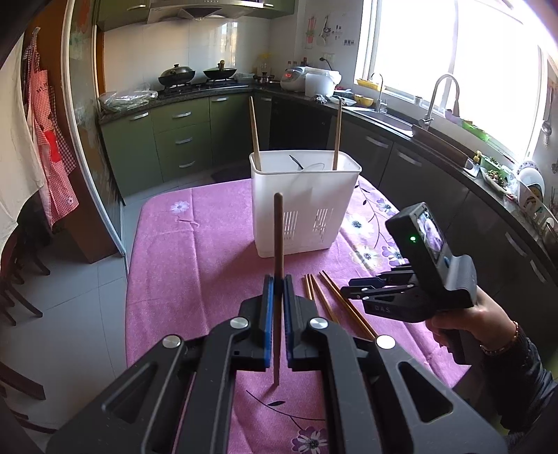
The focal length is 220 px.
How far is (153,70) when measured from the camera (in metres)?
1.308

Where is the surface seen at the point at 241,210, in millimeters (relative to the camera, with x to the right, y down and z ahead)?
(-73, -39, 437)

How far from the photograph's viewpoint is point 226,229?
0.393 meters

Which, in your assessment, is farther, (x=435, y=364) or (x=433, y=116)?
(x=433, y=116)

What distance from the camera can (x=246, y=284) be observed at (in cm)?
31.2

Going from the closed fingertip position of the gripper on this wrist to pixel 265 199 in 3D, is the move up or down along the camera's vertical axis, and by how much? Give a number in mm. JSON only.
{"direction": "up", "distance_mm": 71}

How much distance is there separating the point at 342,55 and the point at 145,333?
2.019 meters

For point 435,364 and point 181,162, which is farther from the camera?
point 181,162

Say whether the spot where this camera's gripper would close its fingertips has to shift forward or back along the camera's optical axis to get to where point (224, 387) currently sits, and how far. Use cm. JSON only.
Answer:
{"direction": "back", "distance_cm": 8.0}

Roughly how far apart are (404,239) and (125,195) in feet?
6.447

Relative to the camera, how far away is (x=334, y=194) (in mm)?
282

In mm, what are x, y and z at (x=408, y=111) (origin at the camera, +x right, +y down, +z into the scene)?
(898, -797, 1098)

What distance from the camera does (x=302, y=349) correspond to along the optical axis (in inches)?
2.78

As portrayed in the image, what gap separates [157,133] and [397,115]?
69.63 inches

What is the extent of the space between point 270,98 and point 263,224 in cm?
150.8

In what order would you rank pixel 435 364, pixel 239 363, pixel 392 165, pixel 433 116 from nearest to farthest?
1. pixel 239 363
2. pixel 435 364
3. pixel 392 165
4. pixel 433 116

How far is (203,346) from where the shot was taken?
0.067 metres

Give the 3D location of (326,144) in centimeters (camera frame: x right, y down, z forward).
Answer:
(29.5, -50.1, 117.9)

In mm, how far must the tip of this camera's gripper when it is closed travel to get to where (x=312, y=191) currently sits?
169

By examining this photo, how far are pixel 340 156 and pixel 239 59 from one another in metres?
2.253

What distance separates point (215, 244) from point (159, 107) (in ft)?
4.824

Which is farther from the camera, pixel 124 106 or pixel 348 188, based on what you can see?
pixel 124 106

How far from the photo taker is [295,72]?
127.1 cm

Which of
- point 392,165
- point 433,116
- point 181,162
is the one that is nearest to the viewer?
point 392,165

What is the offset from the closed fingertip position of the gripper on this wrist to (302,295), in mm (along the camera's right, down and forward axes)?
(38, 62, 174)

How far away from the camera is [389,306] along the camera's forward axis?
7.35 inches

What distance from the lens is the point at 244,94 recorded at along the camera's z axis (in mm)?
1534
